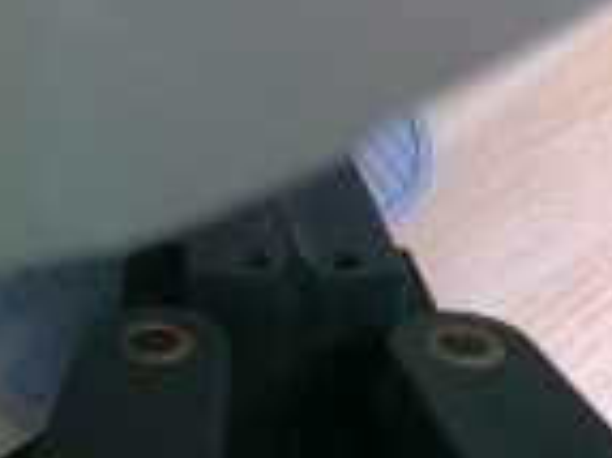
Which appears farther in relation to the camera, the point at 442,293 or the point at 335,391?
the point at 442,293

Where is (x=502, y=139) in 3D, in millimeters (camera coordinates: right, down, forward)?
(31, -15, 152)

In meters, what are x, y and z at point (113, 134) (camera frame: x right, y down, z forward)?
(-0.023, -0.011, 0.109)

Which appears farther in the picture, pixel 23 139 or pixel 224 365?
pixel 23 139

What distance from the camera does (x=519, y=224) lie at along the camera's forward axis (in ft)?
0.48

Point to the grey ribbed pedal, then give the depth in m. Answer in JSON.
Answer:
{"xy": [23, 336], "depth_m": 0.103}

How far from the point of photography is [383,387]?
77 mm

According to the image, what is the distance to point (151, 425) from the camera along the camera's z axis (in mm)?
65

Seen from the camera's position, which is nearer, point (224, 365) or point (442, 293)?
point (224, 365)

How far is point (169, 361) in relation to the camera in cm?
7.3

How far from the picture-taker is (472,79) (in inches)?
6.07

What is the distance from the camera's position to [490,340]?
0.08 m

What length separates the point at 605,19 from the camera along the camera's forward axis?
0.17m

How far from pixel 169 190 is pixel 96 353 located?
37mm

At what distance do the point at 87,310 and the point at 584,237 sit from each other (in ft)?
0.26

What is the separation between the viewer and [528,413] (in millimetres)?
69

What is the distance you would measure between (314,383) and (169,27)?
52 mm
